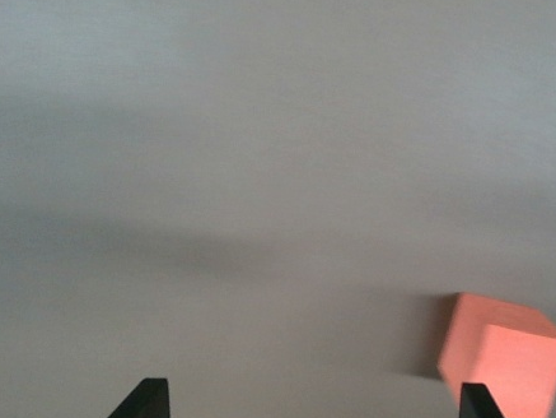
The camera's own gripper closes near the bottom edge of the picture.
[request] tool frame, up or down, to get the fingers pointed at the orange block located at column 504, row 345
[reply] Down.
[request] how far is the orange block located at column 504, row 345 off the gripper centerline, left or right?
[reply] Right 10.9 centimetres.
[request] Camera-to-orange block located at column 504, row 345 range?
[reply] Approx. 30.7 centimetres.
